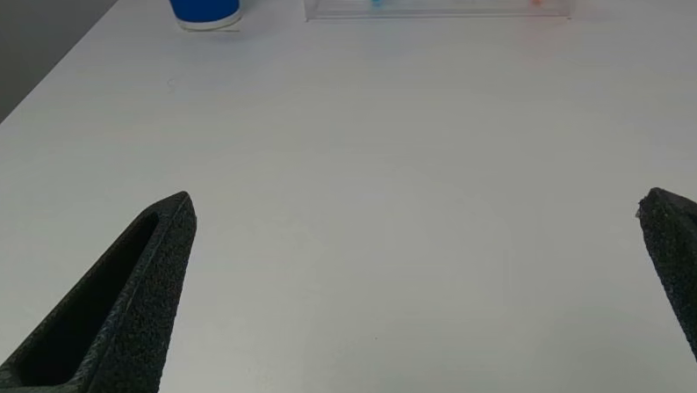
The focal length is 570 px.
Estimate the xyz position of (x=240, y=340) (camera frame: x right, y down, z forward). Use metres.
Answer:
(-0.050, 0.068, 0.266)

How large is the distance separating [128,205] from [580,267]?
0.26m

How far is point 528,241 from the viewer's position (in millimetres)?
303

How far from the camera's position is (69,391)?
7.3 centimetres

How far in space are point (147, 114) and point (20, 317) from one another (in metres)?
0.19

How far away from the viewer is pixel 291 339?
0.26m

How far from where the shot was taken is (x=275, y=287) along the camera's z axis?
0.952ft

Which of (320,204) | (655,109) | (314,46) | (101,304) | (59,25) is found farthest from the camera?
(59,25)

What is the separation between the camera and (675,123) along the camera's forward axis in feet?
1.25

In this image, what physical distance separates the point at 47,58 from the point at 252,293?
28.89 inches

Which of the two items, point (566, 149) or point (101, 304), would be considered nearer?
point (101, 304)

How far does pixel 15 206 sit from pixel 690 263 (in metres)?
0.37

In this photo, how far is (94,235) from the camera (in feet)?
1.08

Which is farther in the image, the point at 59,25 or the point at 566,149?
the point at 59,25

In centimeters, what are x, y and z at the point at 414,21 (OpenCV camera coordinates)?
(6.2, -16.1, 52.8)

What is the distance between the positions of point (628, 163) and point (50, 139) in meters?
0.39

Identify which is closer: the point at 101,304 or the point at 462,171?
the point at 101,304

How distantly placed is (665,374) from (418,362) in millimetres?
108

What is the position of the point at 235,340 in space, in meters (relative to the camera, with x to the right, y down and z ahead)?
(-0.052, 0.068, 0.267)

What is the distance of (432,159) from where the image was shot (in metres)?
0.36

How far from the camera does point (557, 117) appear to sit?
0.39m

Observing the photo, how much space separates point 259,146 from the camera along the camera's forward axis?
0.39m

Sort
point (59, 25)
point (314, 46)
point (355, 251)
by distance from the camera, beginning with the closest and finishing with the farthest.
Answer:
point (355, 251) → point (314, 46) → point (59, 25)
